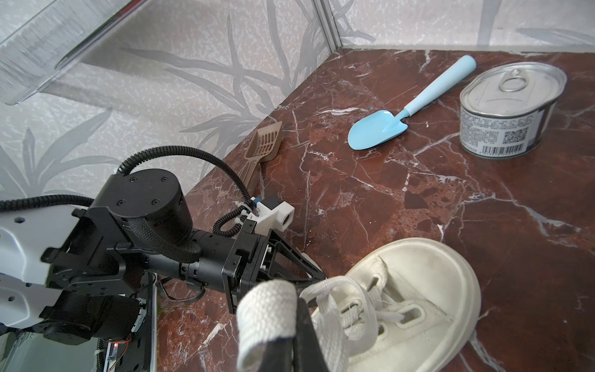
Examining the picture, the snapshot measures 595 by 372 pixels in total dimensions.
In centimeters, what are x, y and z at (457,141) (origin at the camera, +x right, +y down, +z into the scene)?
(22.4, -5.7, 27.9)

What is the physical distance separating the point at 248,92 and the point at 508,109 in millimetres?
570

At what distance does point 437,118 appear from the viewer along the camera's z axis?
315 mm

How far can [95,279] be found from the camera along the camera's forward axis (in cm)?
20.1

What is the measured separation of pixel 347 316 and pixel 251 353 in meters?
0.13

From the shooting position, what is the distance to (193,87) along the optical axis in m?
0.56

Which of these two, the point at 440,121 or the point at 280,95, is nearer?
the point at 440,121

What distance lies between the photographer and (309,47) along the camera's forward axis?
64.3 centimetres

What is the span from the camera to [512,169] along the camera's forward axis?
0.758 ft

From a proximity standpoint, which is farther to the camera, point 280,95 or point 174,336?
point 280,95

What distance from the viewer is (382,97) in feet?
1.32

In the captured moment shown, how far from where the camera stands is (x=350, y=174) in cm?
34.0

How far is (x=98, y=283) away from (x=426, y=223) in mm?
351

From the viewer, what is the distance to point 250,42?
1.861ft

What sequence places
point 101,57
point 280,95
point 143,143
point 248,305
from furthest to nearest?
point 280,95 > point 143,143 > point 101,57 > point 248,305

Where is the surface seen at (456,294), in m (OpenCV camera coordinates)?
(0.129, 0.078, 0.163)

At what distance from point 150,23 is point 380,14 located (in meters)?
0.52

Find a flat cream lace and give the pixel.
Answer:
(267, 306)
